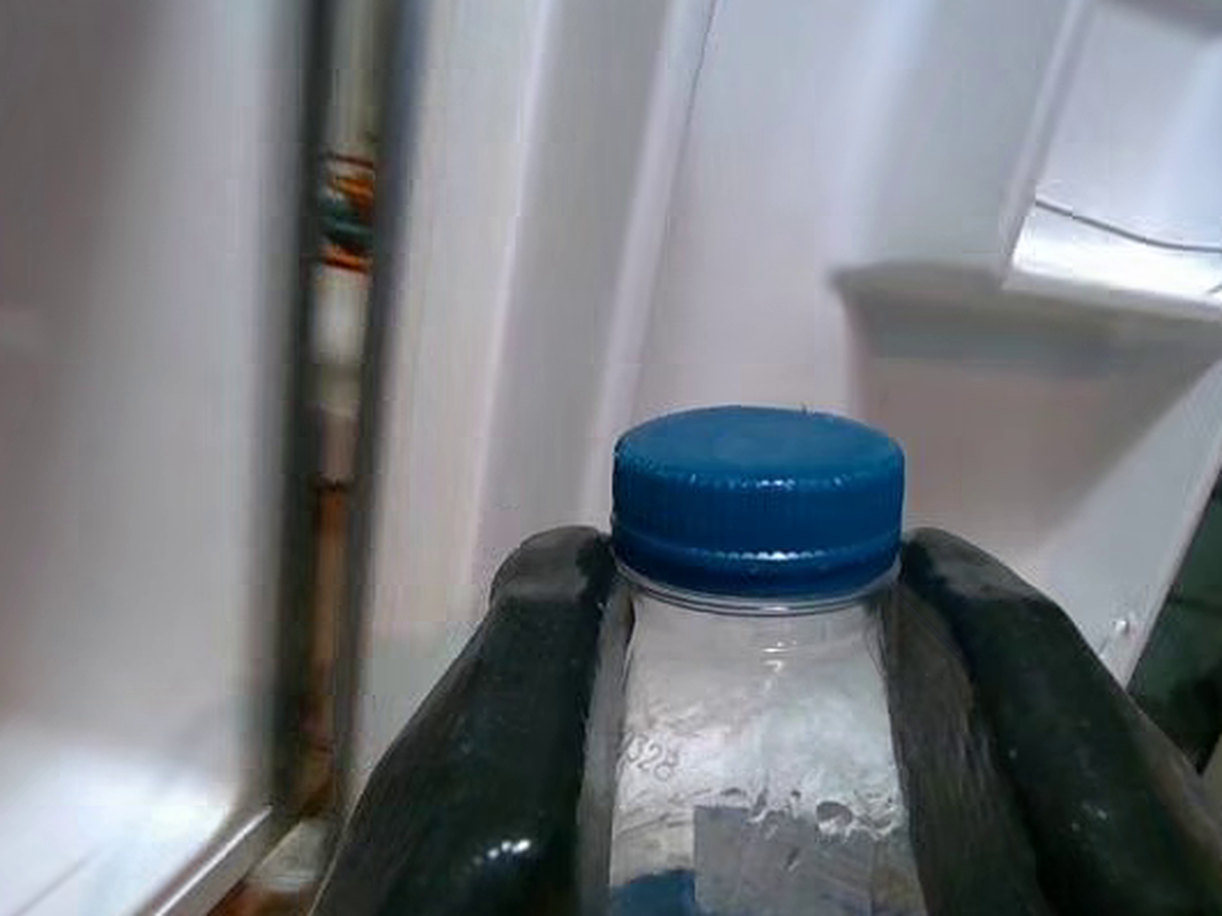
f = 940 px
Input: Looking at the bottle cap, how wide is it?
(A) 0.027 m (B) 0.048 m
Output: A
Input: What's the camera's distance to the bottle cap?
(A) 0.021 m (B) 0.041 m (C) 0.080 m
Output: C
